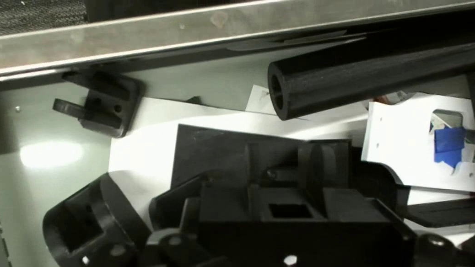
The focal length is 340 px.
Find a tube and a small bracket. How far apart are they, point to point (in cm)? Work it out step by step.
Tube: pixel (337, 80), depth ~ 21.1 cm
Small bracket: pixel (108, 105), depth ~ 22.4 cm
Difference across the image ~ 14.9 cm
Depth difference = 22.4 - 21.1 = 1.3 cm
Distance = sqrt(difference across the image**2 + depth difference**2) = sqrt(14.9**2 + 1.3**2) = 15.0 cm
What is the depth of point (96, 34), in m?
0.162
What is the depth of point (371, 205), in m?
0.151
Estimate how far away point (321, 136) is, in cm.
25.2
